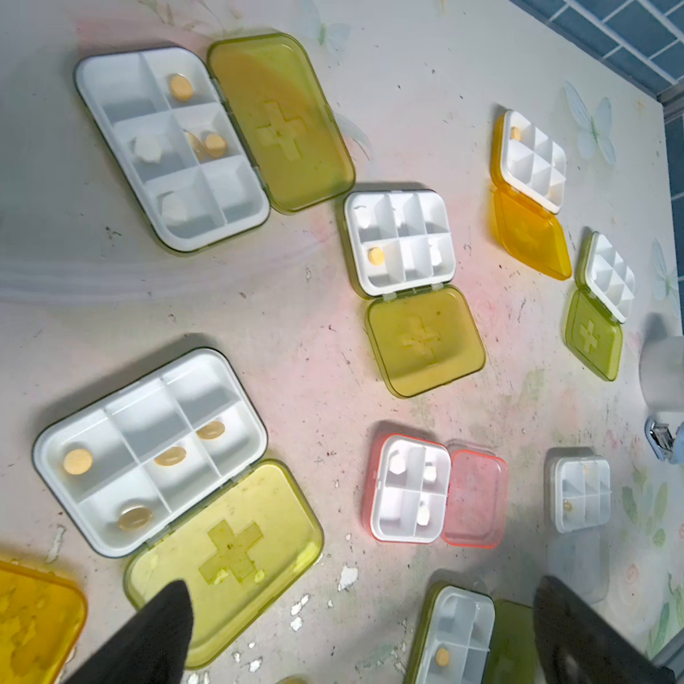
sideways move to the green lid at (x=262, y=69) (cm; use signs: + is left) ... +6.4
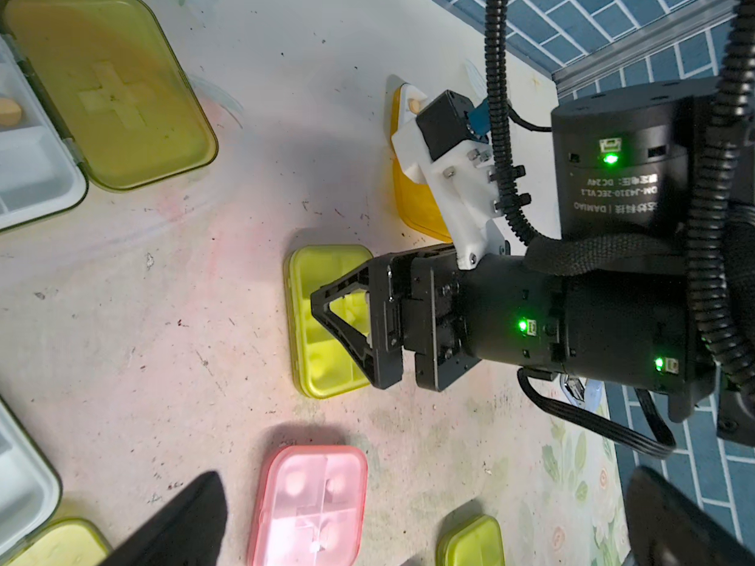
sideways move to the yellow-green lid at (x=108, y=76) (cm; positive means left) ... +17.5
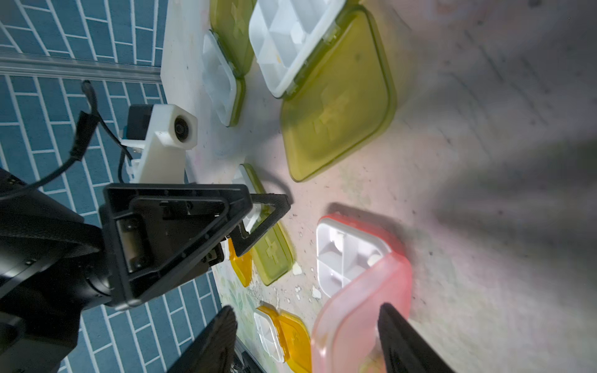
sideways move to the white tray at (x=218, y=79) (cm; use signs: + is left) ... +10.3
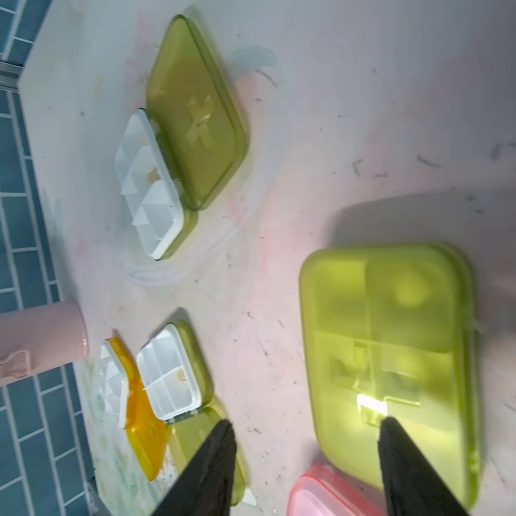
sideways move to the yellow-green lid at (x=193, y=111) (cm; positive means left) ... +6.9
